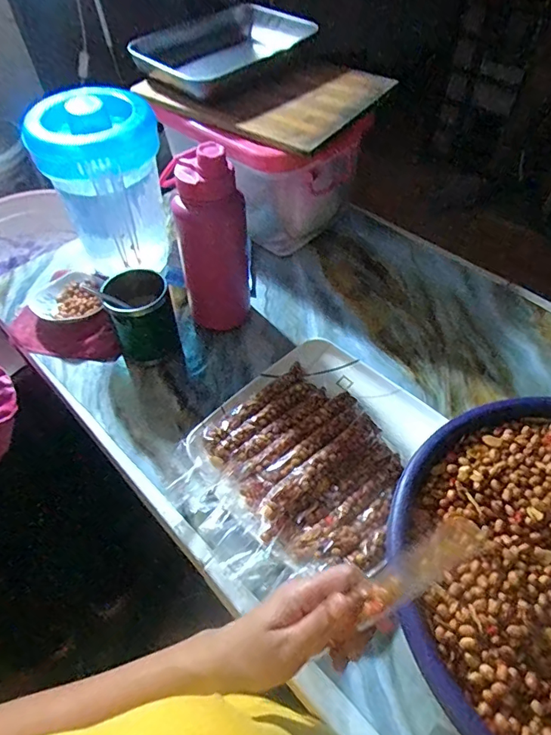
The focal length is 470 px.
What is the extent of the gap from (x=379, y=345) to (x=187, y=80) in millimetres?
467

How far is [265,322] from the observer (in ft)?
2.321

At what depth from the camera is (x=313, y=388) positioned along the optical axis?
0.607 metres

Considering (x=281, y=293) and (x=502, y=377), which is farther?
(x=281, y=293)

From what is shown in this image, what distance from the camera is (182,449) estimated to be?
1.734ft

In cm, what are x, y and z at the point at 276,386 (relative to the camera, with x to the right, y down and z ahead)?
(0.2, 2.5, 60.5)

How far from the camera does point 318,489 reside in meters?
0.508

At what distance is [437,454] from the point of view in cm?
46.1

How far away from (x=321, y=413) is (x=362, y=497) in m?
0.115

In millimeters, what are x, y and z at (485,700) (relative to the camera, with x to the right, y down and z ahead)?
(150, 238, 337)

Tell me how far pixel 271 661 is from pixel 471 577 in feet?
0.591

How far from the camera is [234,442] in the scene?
1.811 ft

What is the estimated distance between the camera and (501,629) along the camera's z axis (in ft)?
1.199

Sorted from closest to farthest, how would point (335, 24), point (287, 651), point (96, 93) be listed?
1. point (287, 651)
2. point (96, 93)
3. point (335, 24)

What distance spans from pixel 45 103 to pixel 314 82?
15.93 inches

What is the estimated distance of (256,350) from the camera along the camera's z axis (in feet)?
2.218

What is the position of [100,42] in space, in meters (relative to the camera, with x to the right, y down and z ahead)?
(-0.500, -0.928, 1.346)

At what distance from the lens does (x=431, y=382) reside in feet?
2.071

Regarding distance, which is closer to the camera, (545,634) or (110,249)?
(545,634)

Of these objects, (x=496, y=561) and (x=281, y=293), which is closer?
(x=496, y=561)

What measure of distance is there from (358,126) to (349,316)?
27.5cm

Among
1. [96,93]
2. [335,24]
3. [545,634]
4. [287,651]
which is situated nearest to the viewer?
[287,651]

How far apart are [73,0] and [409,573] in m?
1.562
